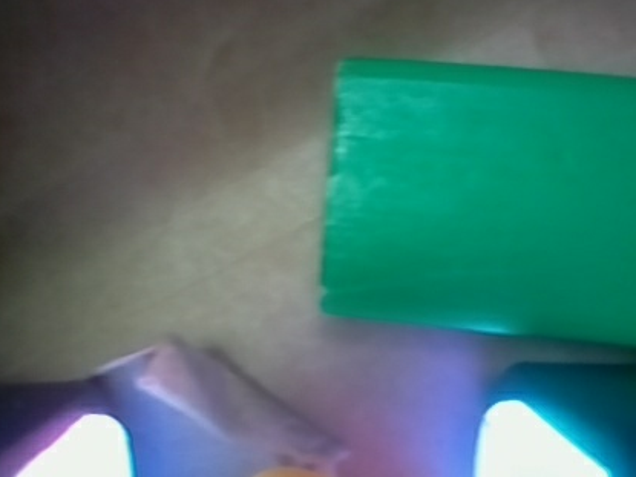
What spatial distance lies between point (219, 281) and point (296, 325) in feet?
0.042

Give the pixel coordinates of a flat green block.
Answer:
(554, 223)

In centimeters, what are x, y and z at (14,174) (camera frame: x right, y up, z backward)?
(-4.7, 1.0, -7.4)

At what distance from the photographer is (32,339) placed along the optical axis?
7.4cm

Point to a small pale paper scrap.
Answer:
(227, 401)

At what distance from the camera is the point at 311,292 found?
0.072 m

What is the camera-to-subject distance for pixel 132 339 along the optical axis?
0.074 meters

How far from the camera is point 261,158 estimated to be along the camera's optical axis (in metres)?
0.074

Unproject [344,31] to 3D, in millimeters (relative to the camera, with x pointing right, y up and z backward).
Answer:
(4, 30, -73)

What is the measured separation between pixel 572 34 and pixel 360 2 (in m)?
0.030

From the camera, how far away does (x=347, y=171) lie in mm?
69

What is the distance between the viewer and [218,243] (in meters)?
0.074

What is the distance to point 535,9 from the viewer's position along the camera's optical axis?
0.237ft

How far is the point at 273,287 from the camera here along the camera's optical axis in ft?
0.239

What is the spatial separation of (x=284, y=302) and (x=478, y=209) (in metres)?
0.029
